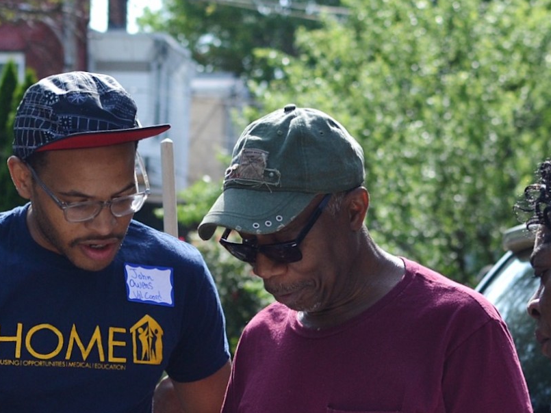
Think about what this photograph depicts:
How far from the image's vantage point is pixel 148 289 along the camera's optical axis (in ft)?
9.17

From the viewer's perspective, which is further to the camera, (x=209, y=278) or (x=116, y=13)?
(x=116, y=13)

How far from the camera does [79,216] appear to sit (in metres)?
2.67

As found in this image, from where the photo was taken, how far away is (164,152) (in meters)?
3.49

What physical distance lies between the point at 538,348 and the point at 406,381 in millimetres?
1813

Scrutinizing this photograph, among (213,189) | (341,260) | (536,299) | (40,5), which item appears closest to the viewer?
(536,299)

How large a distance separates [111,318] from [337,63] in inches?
374

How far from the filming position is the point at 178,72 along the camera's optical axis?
2575cm

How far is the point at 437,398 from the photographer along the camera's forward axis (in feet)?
7.64

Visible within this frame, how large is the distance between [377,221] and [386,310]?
7830 mm

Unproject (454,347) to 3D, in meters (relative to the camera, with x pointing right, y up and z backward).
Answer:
(0.35, -0.28, -2.36)

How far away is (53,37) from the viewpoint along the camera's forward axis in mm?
18145

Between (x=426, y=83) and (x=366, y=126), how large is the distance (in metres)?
0.67

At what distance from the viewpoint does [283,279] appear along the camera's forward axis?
98.6 inches

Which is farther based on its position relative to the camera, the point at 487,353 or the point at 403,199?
the point at 403,199

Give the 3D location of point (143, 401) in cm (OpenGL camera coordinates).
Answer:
(-31, -46, -277)

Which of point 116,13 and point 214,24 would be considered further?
point 214,24

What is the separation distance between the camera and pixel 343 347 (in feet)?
8.07

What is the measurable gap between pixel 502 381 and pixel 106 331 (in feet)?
3.00

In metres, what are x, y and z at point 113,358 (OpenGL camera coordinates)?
(-0.37, -0.35, -2.68)

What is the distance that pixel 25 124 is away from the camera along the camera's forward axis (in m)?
2.68

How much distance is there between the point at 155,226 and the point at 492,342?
36.6 feet

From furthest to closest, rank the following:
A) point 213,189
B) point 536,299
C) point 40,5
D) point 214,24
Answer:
point 214,24 → point 213,189 → point 40,5 → point 536,299
